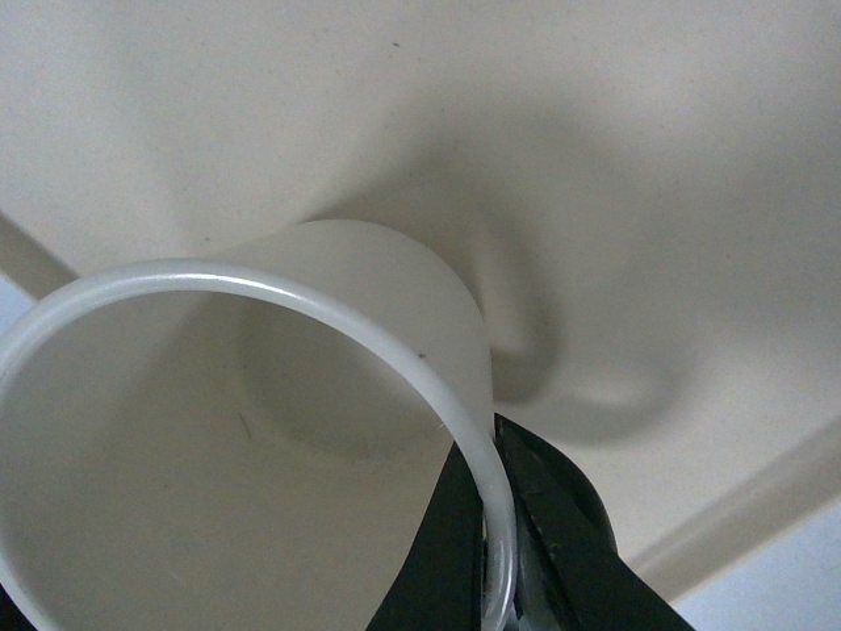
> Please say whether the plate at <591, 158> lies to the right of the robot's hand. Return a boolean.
True
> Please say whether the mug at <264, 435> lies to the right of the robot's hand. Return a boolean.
False
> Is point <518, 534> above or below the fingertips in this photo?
Below
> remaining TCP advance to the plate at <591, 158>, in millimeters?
68 mm
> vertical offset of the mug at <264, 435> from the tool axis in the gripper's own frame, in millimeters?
Down by 48 mm
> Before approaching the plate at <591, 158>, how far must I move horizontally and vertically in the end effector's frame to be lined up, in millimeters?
Right by 38 mm / up by 37 mm
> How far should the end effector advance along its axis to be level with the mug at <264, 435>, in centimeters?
5.4 cm
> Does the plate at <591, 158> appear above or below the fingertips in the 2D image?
Above
